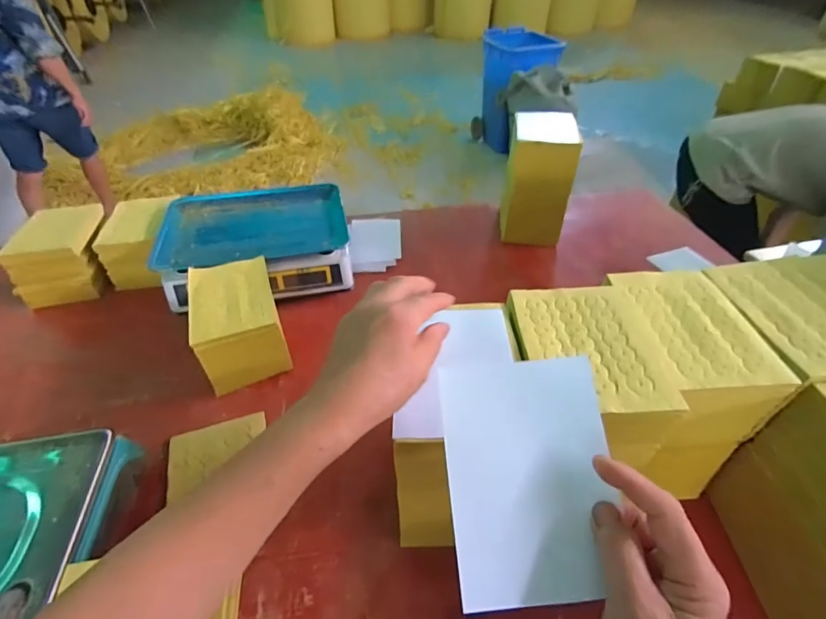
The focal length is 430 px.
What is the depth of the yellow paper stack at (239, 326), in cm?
66.1
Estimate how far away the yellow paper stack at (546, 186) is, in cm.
89.8
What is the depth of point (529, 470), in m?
0.281
